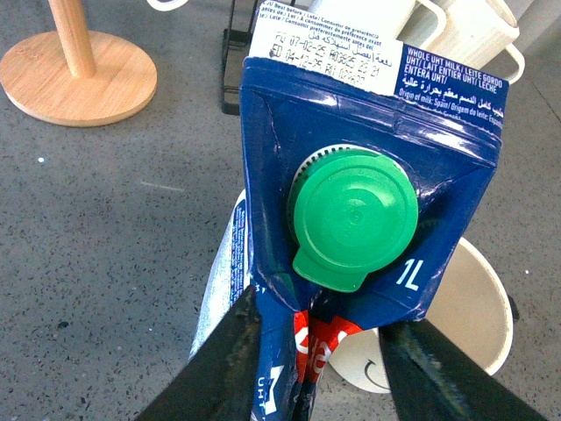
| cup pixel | (470, 307) |
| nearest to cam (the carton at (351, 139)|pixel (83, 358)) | The carton at (351, 139) |
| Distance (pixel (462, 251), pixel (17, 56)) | 0.408 metres |
